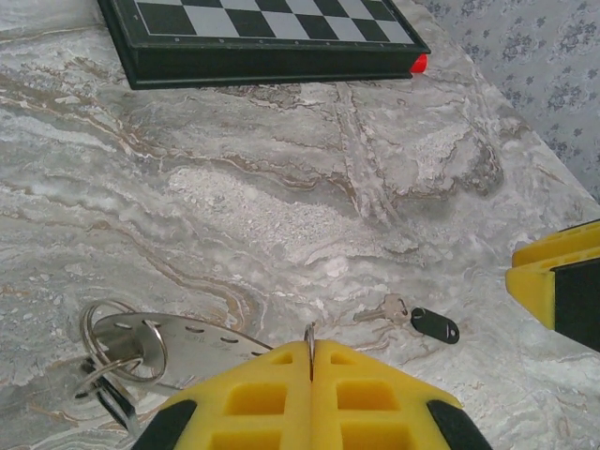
I want to know the distance between the gripper fingertips and the black tag at [427, 322]. Give it in m. Return JSON.
Answer:
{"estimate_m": 0.240}
The gripper needs to line up with the silver plate at [190, 363]; what side-to-side move does that take? Give it in m. Return JSON. Count right as positive.
Answer:
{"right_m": -0.069}
How far am I from the silver key at [392, 309], measured at the fingertips? Give it in m. Return JSON.
Answer:
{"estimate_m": 0.223}
From this vantage point, how far off is the silver plate at [190, 363]? Give it in m. Return JSON.
Answer:
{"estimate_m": 0.214}
